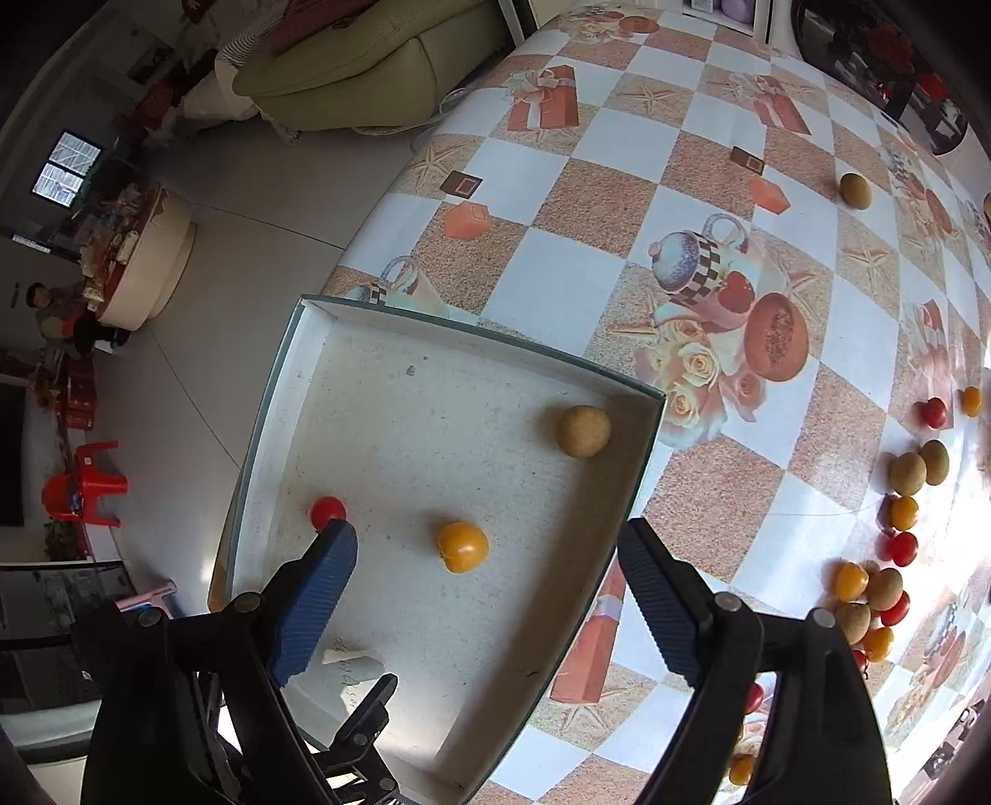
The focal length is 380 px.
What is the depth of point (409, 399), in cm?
20.7
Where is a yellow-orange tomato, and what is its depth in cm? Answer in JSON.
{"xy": [462, 546], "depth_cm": 16.7}
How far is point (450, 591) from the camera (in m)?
0.188
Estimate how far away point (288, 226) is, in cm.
107.5
